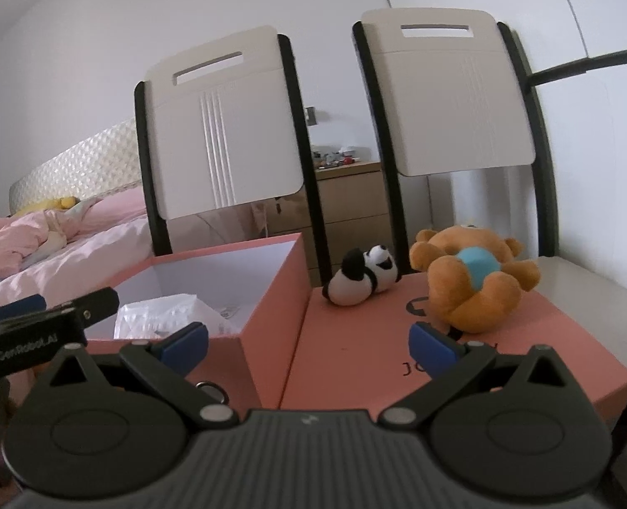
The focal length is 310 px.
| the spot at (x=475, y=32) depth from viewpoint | 42.7 centimetres |
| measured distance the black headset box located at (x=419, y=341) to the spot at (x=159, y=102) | can't see any black headset box |
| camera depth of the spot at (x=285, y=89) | 48.7 centimetres |
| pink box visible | yes |
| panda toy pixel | (x=360, y=278) |
